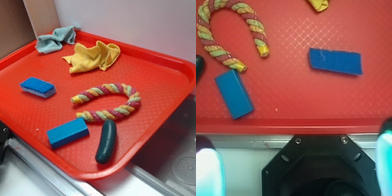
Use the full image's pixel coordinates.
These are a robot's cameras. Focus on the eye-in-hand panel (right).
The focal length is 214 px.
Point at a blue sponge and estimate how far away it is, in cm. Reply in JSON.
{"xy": [335, 61], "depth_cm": 28.0}
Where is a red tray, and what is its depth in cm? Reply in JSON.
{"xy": [299, 109], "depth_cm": 28.8}
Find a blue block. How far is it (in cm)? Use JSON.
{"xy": [234, 94], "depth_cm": 27.5}
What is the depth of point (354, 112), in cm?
29.1
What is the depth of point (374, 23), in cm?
30.1
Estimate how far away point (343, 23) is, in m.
0.299
